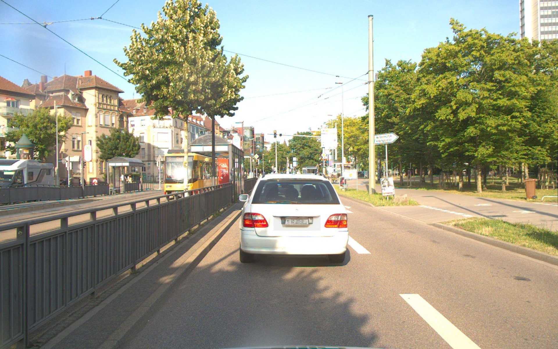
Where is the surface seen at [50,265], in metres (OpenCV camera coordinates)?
(-1.99, 0.76, 4.00)

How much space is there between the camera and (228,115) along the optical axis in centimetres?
1358

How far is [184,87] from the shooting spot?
1205 cm

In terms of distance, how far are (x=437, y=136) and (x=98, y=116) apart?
64.1 metres

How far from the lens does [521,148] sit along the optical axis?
86.7ft

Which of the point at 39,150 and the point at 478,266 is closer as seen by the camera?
the point at 478,266

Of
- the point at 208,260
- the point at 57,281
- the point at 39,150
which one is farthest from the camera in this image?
the point at 39,150

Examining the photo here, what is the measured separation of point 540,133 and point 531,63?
4.85 metres

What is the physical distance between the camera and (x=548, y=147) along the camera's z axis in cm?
3118

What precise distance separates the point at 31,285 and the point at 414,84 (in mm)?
31342

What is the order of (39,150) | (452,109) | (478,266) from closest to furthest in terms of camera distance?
(478,266)
(452,109)
(39,150)

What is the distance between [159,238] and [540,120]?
25675 mm

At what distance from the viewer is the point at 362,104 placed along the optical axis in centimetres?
4768

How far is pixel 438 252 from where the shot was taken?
348 inches

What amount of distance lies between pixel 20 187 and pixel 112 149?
48259 millimetres

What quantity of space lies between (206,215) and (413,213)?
343 inches

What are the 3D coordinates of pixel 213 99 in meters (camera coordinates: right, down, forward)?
(-1.87, -1.82, 12.48)

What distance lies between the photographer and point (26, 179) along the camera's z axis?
29.3 metres

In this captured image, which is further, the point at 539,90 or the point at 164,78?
the point at 539,90

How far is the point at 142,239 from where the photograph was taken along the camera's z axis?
272 inches

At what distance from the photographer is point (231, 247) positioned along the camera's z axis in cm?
957

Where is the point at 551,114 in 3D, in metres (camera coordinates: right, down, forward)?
(15.10, -3.08, 26.44)

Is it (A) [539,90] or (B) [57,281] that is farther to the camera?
(A) [539,90]
